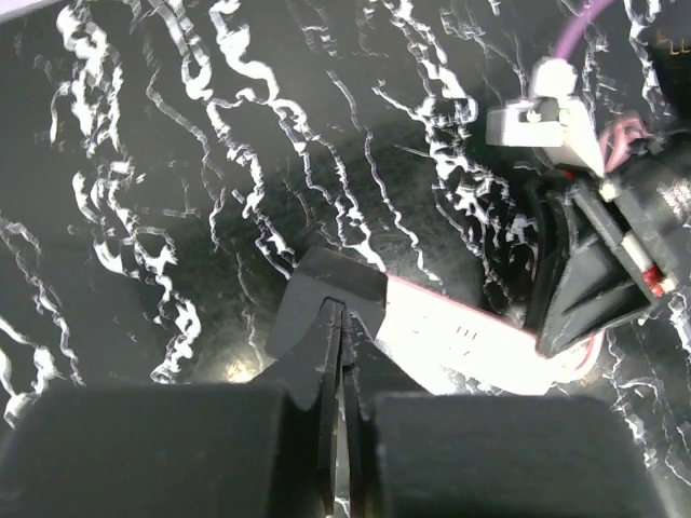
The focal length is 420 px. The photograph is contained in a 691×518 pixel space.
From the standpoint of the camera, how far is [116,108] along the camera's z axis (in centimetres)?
31.9

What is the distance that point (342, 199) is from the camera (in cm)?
34.3

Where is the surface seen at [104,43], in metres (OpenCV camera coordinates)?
(-0.186, -0.168, 0.318)

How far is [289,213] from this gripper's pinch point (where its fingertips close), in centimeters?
20.1

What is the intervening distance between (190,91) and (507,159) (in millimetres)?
269

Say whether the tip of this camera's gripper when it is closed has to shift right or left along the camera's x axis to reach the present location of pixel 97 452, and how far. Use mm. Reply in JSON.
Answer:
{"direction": "left", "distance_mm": 16}

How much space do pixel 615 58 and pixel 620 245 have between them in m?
0.228

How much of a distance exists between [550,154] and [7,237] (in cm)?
39.5

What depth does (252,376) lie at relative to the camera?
0.331m

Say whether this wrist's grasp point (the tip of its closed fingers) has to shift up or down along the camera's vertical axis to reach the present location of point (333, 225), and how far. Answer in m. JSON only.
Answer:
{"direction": "up", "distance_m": 0.050}

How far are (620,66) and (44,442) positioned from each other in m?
0.485

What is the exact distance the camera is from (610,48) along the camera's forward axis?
381 millimetres

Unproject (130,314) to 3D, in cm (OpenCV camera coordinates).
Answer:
(-16.5, 3.9, 31.8)

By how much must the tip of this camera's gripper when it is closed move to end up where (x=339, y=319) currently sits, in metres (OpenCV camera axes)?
(0.000, -0.002, -0.021)

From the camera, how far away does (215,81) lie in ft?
1.082

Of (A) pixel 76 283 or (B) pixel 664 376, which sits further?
(B) pixel 664 376

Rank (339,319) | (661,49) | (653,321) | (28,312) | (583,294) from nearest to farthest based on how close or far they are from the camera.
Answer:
1. (339,319)
2. (661,49)
3. (583,294)
4. (28,312)
5. (653,321)

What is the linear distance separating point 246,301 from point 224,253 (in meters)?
0.042

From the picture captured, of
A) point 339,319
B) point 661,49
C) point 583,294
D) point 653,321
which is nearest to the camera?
point 339,319

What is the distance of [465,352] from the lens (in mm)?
319

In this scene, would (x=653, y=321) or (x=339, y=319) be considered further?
(x=653, y=321)

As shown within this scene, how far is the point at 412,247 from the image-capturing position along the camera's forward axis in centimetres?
35.1

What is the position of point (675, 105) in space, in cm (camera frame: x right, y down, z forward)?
(19.4, -9.4, 24.7)

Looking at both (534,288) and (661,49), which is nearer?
(661,49)

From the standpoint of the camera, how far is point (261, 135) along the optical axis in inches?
13.16

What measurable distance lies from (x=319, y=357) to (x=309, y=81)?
0.299m

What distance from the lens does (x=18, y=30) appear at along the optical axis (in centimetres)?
31.0
